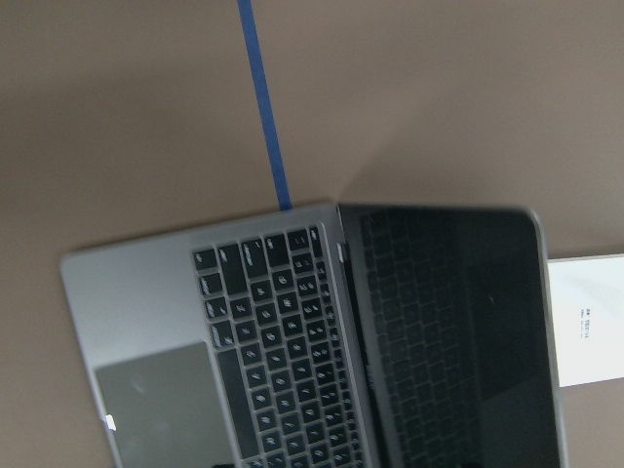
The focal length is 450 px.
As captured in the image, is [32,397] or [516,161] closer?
[32,397]

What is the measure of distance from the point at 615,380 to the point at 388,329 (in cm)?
27.4

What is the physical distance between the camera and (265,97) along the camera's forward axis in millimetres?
353

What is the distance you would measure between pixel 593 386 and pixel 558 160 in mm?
224

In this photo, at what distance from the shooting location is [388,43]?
0.370 meters

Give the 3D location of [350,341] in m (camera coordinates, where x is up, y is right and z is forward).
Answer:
(-0.089, 0.032, 0.379)

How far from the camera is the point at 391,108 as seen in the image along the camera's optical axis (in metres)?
0.376

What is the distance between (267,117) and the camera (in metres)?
0.355

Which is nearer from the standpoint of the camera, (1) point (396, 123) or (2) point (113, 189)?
(2) point (113, 189)

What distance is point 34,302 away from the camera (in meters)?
0.332

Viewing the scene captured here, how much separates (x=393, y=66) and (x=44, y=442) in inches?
15.87

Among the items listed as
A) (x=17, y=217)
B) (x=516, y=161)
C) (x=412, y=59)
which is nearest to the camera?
(x=17, y=217)

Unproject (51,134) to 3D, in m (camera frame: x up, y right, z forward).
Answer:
(0.074, -0.188, 0.326)

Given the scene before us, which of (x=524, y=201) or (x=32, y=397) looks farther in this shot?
(x=524, y=201)

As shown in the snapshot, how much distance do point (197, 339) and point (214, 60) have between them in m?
0.215

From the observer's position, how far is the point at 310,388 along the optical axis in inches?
14.77

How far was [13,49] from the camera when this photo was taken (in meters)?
0.316

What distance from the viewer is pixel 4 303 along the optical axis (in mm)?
328

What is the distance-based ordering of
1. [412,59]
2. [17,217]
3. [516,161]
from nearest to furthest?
[17,217] → [412,59] → [516,161]

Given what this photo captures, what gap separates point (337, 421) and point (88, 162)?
28.7 centimetres

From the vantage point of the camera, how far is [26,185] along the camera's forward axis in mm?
325

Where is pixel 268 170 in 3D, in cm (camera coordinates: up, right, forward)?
(5.2, -3.4, 36.0)

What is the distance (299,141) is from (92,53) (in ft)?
0.537
